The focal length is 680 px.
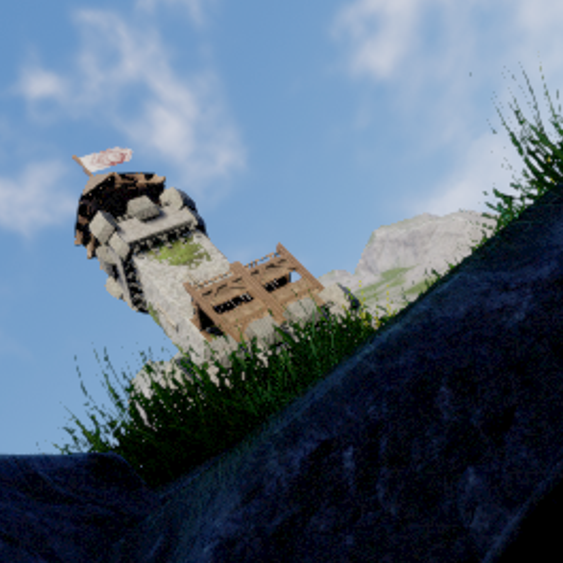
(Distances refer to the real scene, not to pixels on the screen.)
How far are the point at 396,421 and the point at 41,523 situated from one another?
1.59 meters

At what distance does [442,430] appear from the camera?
162 cm

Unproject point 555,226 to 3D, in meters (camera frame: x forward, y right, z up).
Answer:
(2.01, 0.83, 0.17)

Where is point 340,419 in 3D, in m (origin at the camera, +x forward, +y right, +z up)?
(1.83, 0.17, -0.38)

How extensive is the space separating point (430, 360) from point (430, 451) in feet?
0.89

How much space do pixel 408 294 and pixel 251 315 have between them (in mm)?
41682

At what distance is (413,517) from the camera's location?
1546mm

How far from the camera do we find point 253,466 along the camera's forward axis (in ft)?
6.31

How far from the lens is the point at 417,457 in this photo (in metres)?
1.61

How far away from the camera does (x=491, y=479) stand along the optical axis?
59.3 inches

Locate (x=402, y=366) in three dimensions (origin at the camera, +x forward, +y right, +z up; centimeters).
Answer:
(182, 33, -23)

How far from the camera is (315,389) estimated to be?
1991 millimetres

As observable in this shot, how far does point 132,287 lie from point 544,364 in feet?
161

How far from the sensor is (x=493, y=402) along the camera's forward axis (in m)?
1.60

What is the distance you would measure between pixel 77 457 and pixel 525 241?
7.73 feet

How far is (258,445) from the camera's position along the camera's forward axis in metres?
2.00

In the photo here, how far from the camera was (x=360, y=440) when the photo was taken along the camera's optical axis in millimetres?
1730
